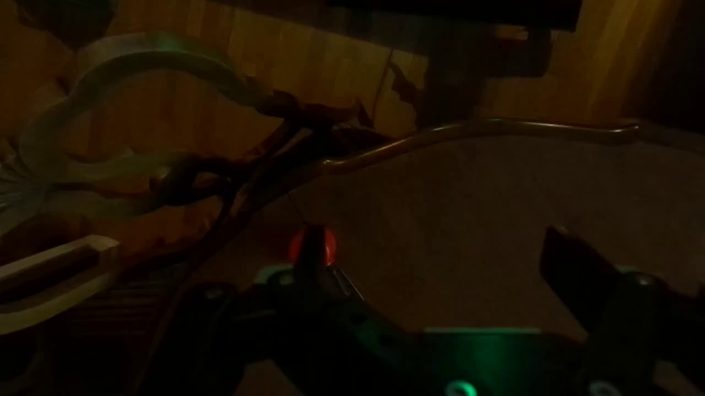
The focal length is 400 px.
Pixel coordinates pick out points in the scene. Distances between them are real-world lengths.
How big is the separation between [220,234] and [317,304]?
1.564ft

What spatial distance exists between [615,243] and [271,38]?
3.608ft

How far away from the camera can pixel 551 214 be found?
0.45 metres

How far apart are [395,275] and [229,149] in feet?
3.41

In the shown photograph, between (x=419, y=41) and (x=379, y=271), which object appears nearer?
(x=379, y=271)

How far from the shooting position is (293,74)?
1246mm

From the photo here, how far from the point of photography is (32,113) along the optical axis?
0.39 metres

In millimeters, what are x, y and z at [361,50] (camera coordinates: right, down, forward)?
(19, -440, 1192)

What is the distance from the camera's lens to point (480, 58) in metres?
1.13

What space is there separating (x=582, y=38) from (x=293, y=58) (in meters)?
0.81

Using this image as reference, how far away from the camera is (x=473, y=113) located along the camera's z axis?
3.836 ft

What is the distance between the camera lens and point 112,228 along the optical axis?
152.3 centimetres

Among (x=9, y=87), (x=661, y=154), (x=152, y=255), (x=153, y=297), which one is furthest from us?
(x=9, y=87)

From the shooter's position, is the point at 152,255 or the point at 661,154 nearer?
the point at 661,154

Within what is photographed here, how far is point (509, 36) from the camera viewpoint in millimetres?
1106

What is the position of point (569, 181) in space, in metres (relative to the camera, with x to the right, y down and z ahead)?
(0.235, -0.020, 0.442)

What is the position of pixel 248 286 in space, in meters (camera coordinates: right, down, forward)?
(-0.146, 0.119, 0.553)

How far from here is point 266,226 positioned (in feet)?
1.73

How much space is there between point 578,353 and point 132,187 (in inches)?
26.10

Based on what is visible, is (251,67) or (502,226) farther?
(251,67)

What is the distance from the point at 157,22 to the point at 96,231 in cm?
81.4

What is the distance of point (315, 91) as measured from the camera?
4.088ft

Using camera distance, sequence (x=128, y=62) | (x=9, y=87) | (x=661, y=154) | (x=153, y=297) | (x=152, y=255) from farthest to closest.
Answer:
(x=9, y=87) > (x=153, y=297) > (x=152, y=255) > (x=661, y=154) > (x=128, y=62)
